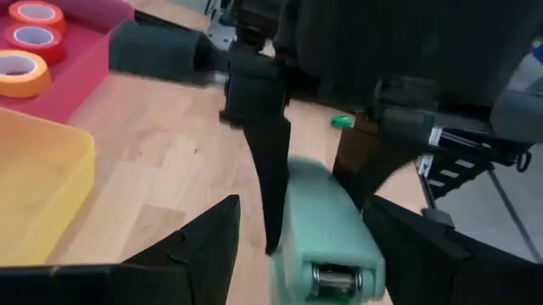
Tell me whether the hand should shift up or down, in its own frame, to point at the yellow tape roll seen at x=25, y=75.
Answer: Up.
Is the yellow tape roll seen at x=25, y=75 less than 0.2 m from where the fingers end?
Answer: No.
